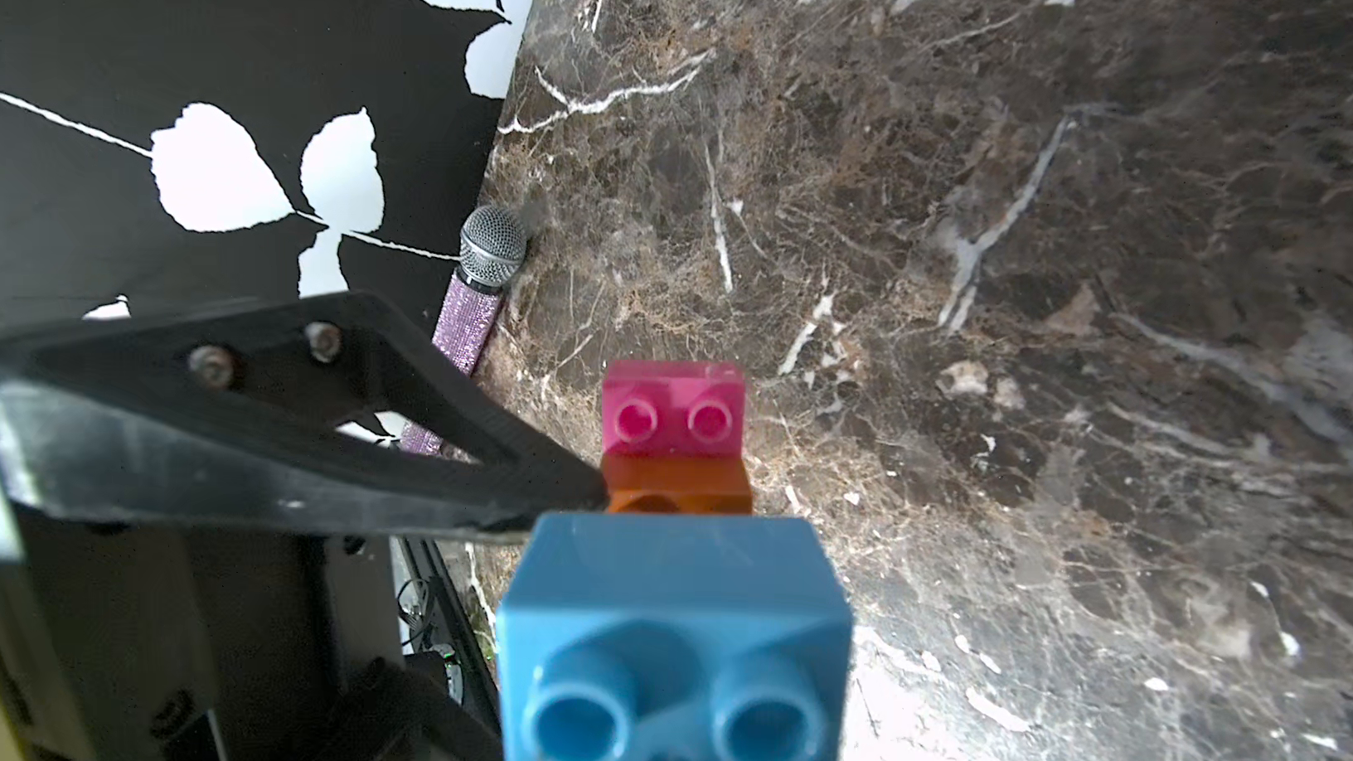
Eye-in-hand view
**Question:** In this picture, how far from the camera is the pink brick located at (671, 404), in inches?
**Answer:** 4.7

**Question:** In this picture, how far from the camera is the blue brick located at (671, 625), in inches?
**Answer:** 2.0

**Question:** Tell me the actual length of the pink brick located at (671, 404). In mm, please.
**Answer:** 31

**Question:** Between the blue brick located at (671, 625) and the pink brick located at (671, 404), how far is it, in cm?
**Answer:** 7.3

